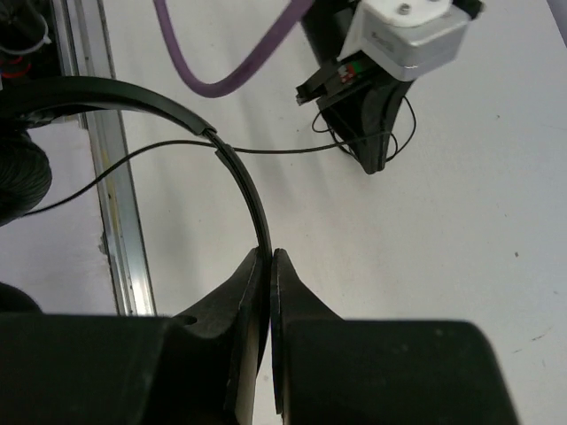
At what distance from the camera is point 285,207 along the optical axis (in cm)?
44.9

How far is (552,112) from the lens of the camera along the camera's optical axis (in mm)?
535

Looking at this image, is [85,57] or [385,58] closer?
[385,58]

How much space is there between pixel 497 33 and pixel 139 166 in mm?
587

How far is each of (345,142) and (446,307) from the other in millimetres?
273

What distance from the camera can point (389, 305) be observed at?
0.442m

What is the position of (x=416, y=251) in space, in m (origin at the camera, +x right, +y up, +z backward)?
(0.177, -0.045, -0.461)

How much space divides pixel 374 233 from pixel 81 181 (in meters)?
0.374

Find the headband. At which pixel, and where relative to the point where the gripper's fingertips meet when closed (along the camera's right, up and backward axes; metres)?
(246, 181), offset (-0.008, 0.030, 0.017)

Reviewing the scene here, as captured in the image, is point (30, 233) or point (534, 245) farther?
point (534, 245)

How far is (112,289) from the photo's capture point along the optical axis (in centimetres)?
40.3

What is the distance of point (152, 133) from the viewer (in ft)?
1.463

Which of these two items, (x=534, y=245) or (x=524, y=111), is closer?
(x=534, y=245)

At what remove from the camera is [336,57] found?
0.771 ft

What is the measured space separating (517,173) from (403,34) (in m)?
0.433

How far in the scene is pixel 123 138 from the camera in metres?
0.442

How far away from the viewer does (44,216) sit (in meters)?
0.408

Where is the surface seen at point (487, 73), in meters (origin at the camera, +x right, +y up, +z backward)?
(0.318, 0.226, -0.534)
